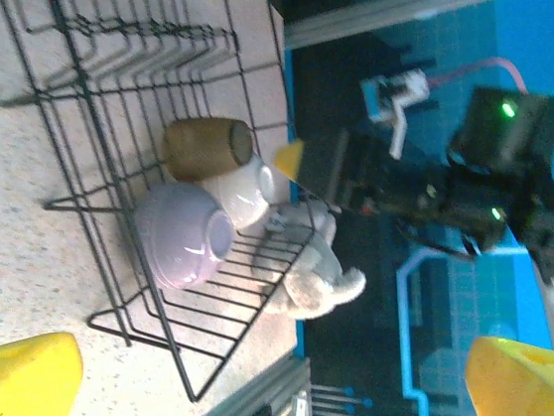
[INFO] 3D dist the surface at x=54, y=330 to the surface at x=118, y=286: 0.067 metres
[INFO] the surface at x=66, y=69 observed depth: 0.336 metres
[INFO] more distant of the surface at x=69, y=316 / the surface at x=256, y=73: the surface at x=256, y=73
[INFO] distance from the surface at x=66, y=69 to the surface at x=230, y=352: 0.290 metres
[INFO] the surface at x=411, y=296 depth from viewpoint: 0.772 metres
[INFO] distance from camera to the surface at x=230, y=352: 0.337 metres
